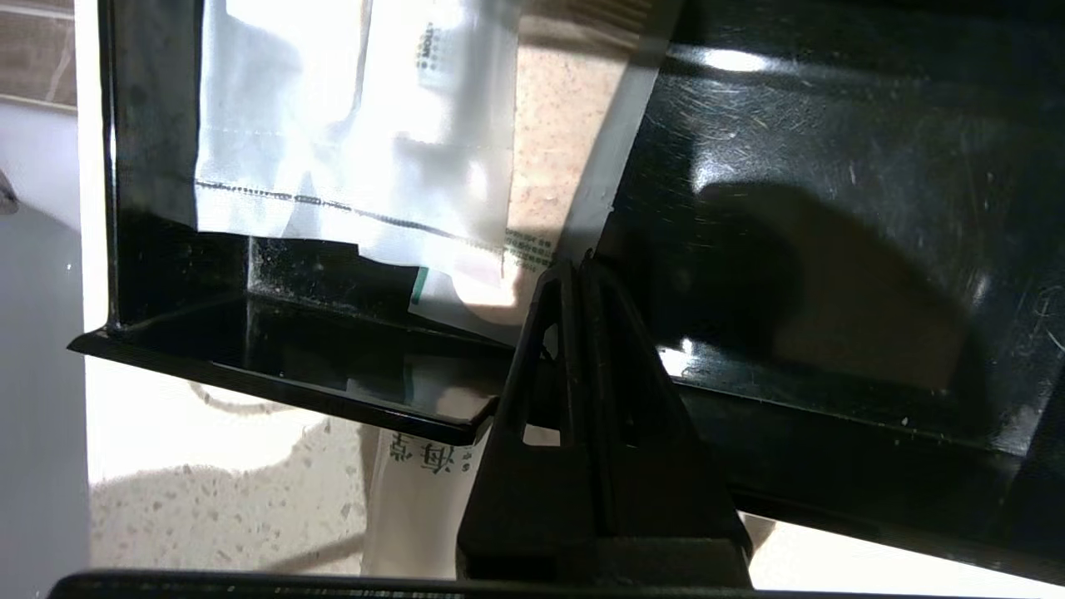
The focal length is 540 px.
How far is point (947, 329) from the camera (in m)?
0.126
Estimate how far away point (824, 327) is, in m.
0.130
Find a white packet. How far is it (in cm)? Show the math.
Position in the image: (356, 123)
Endpoints: (200, 126), (512, 142)
Size in pixels = √((512 − 200)² + (142 − 126)²) = 312 px
True size ≈ 7.4 cm
Depth = focal length × true size ÷ size in pixels = 540 × 7.4 ÷ 312 = 12.8 cm
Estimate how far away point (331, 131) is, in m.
0.132
